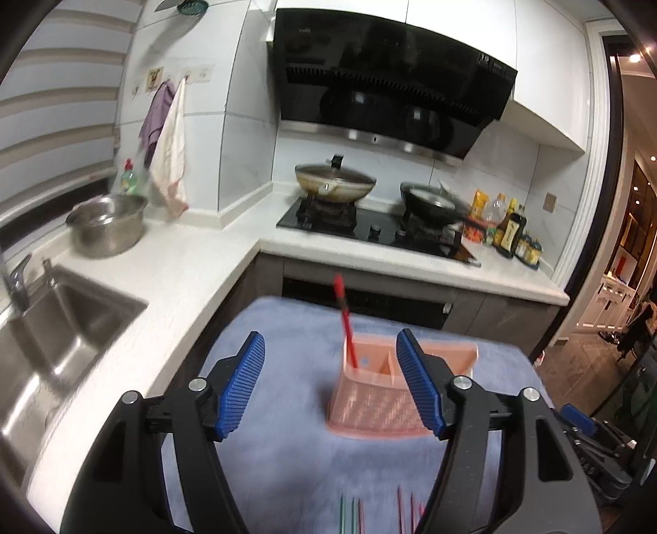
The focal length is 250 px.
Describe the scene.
This is a kitchen with a white L-shaped counter, a metal sink on the left and a black hob under a dark range hood. In front, a table with a blue-grey covering has a basket and some thin sticks on it. Two black gripper arms with blue pads reach in from the bottom.
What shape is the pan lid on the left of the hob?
Round and domed
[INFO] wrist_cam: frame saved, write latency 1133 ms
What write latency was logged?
1133 ms
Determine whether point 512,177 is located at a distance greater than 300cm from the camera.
Nope.
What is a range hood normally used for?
It draws away smoke, steam and smells while someone is cooking.
